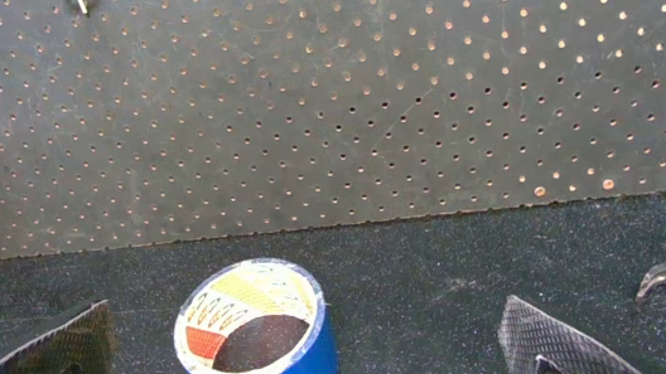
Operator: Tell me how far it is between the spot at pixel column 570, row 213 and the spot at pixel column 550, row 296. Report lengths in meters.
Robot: around 0.093 meters
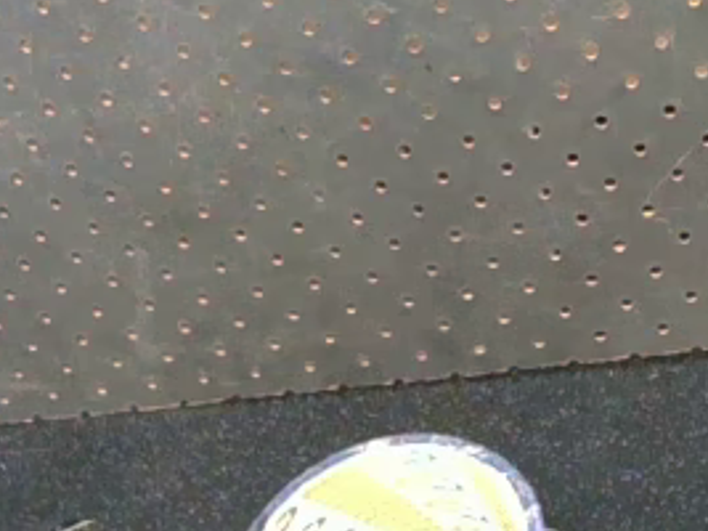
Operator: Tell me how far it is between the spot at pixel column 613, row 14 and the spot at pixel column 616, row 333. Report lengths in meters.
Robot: around 0.128 meters
